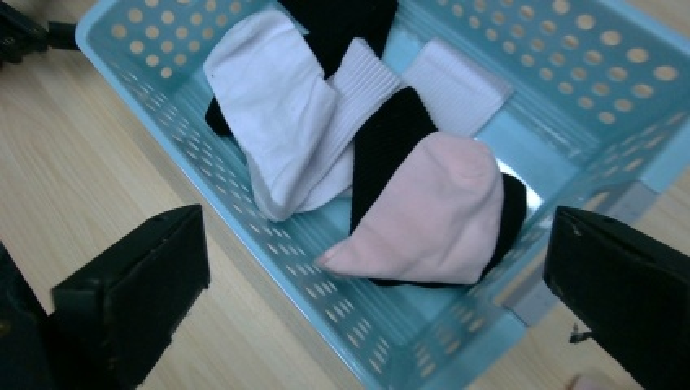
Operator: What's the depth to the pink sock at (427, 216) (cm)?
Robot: It's about 20.1 centimeters away.
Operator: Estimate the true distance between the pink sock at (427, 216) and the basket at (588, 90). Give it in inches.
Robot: I'd say 4.9 inches.
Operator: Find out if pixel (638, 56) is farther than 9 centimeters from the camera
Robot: yes
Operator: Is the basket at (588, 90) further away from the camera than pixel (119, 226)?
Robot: no
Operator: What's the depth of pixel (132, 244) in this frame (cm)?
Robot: I'd say 6.8 centimeters.
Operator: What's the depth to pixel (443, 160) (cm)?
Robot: Roughly 21.7 centimeters.
